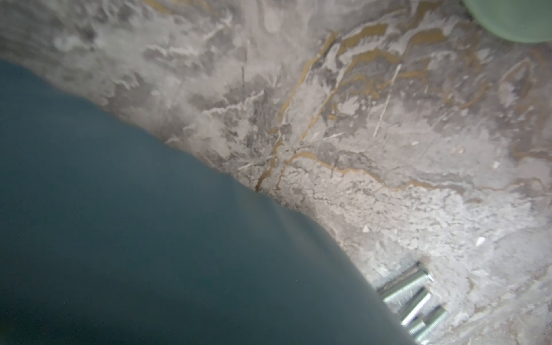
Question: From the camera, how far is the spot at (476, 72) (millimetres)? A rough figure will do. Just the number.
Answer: 79

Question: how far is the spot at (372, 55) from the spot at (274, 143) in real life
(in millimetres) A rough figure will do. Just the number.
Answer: 47

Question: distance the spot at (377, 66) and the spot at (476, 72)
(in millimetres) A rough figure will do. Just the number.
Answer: 44

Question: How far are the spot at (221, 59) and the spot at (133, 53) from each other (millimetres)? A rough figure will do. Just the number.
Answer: 28

